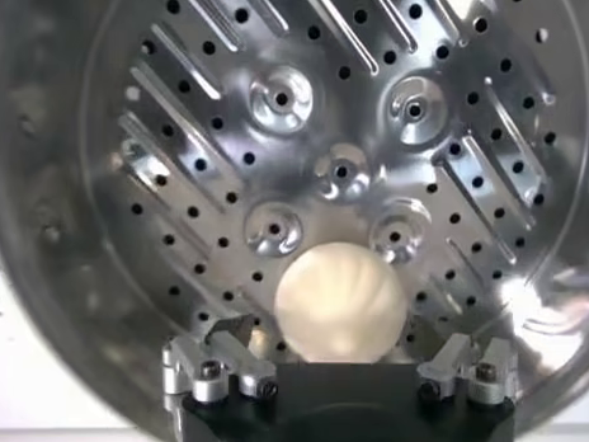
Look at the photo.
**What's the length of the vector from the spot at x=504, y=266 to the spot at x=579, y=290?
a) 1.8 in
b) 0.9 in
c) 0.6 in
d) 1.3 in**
a

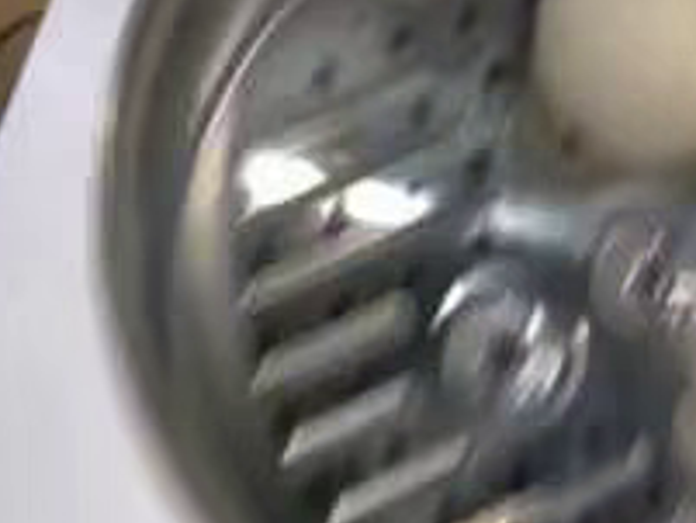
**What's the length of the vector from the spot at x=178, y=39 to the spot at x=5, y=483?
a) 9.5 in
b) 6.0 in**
a

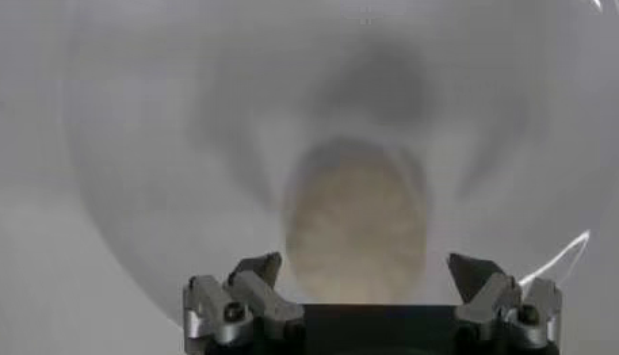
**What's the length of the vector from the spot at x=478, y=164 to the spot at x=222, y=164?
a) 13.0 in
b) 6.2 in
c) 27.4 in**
b

